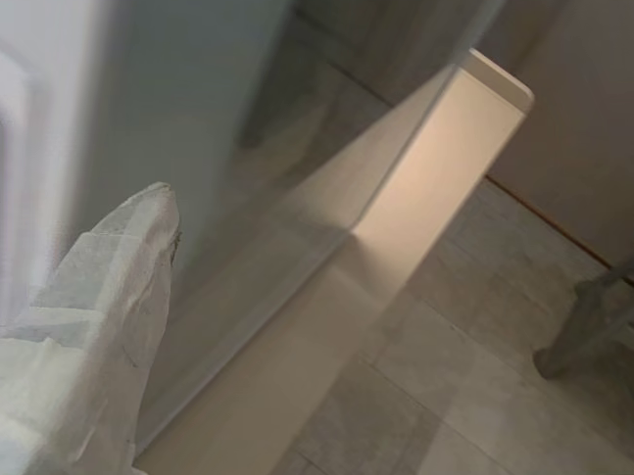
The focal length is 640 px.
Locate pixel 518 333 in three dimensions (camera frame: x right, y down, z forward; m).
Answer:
(0.677, 0.321, 2.108)

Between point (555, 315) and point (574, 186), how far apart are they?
0.518 meters

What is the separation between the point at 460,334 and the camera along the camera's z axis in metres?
1.994

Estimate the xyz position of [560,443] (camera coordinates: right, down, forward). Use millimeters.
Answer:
(742, 628, 1910)

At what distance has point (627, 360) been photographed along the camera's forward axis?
2.281 metres

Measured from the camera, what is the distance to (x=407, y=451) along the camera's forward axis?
1665mm

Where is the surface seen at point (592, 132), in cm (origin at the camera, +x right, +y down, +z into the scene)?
(99.7, -37.9, 225.9)

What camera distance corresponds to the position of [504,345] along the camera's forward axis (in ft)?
6.719

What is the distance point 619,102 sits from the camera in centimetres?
215.6

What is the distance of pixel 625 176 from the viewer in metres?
2.281

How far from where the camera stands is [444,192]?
714 mm

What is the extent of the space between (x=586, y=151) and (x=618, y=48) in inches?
15.41

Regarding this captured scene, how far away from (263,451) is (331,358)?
0.097 metres

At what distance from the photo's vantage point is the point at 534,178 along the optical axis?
96.83 inches

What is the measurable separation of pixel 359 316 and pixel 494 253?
1870 millimetres

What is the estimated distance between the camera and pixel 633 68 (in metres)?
2.077

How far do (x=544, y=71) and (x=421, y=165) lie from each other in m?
1.717

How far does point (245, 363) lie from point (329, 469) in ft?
3.870
